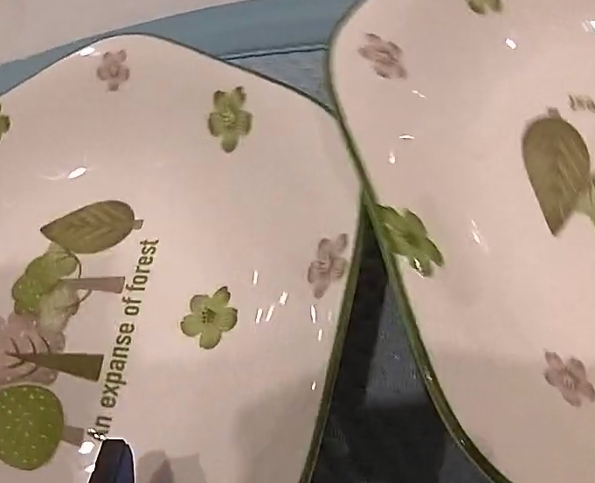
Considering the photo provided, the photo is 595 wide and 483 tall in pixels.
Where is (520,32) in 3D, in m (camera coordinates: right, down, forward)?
(0.069, -0.064, 0.145)

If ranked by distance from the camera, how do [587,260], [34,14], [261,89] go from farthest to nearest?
[34,14]
[261,89]
[587,260]

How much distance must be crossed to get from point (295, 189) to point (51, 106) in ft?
0.311

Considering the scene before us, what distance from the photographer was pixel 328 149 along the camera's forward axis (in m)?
0.123

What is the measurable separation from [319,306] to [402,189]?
0.099 feet

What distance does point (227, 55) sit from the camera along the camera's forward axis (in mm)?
178

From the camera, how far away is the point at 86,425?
125 mm

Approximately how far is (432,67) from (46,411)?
140mm

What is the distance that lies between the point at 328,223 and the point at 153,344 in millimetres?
54

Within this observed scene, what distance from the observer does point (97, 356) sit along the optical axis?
13.4 cm

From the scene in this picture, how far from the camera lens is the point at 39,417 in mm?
129

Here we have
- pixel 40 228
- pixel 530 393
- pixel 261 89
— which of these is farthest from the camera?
pixel 40 228

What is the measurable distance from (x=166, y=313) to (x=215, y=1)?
0.149 m

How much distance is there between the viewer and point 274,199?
0.428 feet

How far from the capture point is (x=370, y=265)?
0.430 ft

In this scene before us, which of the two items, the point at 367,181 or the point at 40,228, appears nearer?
the point at 367,181

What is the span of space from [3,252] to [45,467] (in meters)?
0.077

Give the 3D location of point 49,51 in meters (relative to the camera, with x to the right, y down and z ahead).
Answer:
(-0.111, -0.094, 0.222)

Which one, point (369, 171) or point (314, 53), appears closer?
point (369, 171)

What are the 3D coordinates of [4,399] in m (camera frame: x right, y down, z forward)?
(-0.084, 0.045, 0.134)

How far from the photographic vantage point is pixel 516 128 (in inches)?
5.39

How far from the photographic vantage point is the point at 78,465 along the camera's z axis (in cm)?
11.9
